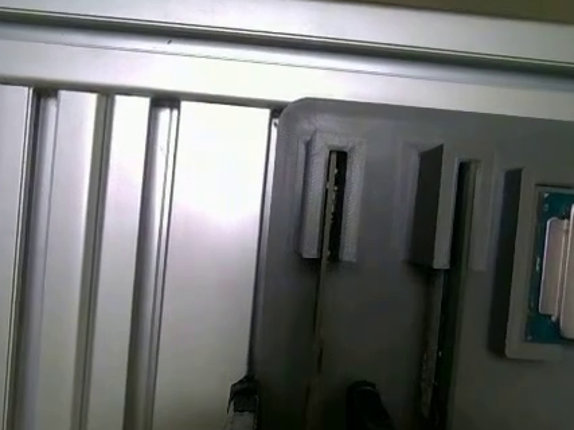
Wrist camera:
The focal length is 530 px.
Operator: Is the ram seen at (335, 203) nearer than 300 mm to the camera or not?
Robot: Yes
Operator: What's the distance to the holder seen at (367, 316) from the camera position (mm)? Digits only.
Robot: 166
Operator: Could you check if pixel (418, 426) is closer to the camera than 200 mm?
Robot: Yes
